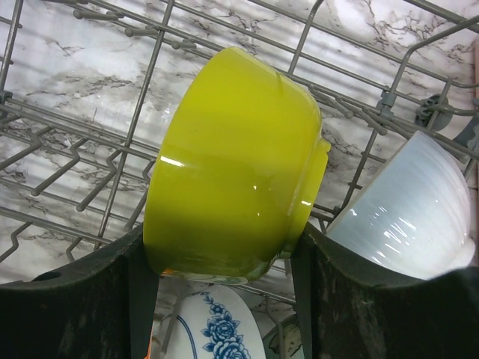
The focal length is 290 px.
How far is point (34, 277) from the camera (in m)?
0.298
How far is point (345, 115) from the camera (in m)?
0.290
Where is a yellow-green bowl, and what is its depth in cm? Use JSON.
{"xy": [240, 167], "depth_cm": 9.5}
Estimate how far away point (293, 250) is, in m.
0.119
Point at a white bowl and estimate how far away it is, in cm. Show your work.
Position in the image: (406, 222)
Opposite edges: (372, 180), (455, 256)
Apparent size = √((455 − 372)² + (256 − 180)²) = 113 px
Physical size ≈ 5.7 cm
Depth = focal length × physical size / apparent size = 290 × 5.7 / 113 = 14.6 cm
